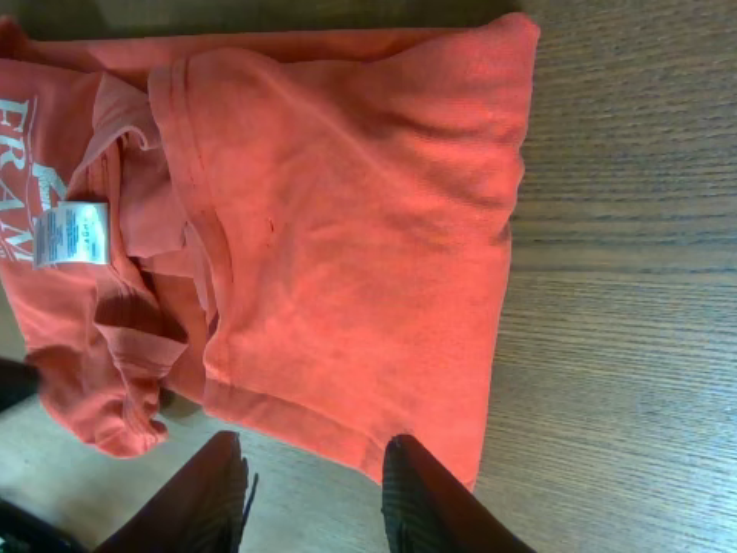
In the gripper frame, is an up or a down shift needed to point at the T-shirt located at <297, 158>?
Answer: In the end effector's frame, the vertical direction toward the T-shirt located at <297, 158> is up.
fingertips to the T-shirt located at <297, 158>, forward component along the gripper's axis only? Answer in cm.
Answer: The approach depth from the fingertips to the T-shirt located at <297, 158> is about 12.2cm.
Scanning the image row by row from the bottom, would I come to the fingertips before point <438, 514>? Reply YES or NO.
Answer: NO.
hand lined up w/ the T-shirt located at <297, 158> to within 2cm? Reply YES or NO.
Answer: NO
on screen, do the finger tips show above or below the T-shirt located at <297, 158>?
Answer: The finger tips appear below the T-shirt located at <297, 158> in the picture.
